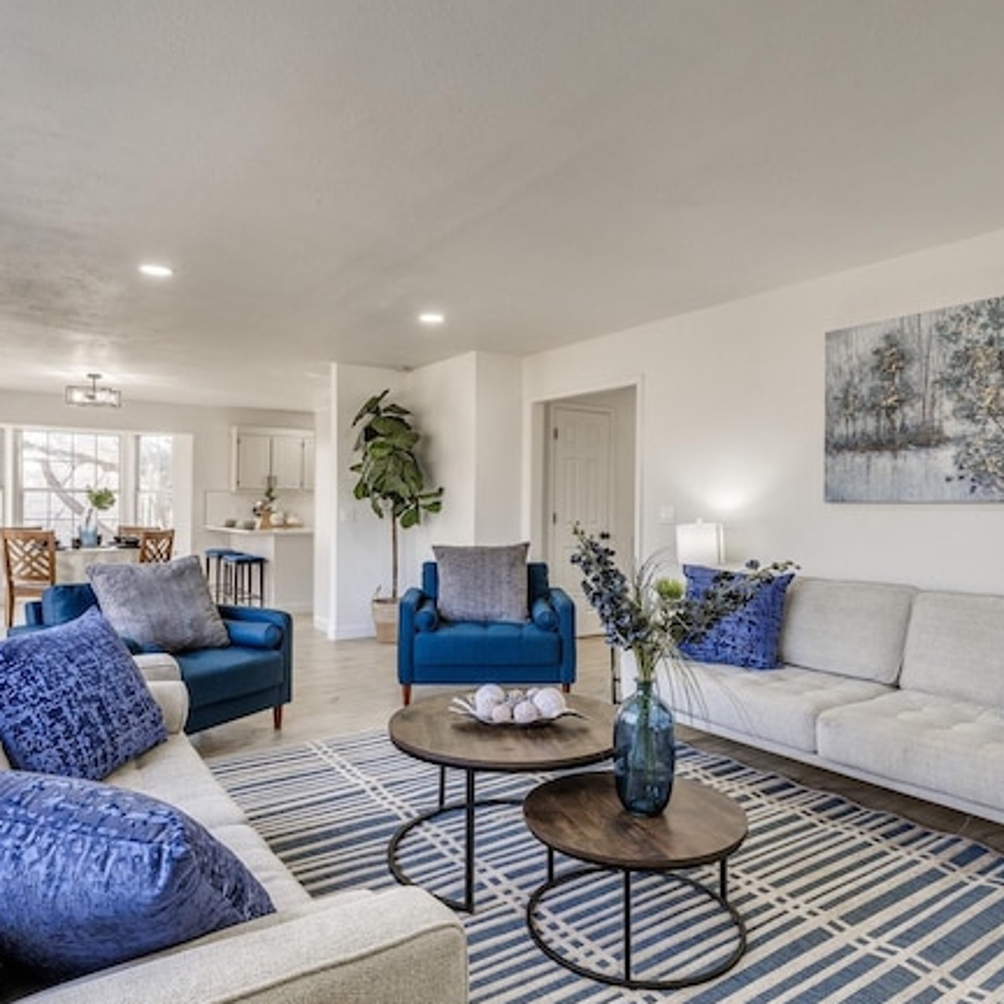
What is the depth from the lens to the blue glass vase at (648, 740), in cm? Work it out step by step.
Edges: (645, 681), (645, 817)
Physical size across the line of sight ≈ 35.5 cm
Apparent size = 817 - 681 = 136 px
Focal length ≈ 770 px
Distance = focal length · physical size / apparent size = 770 · 35.5 / 136 = 201.0 cm
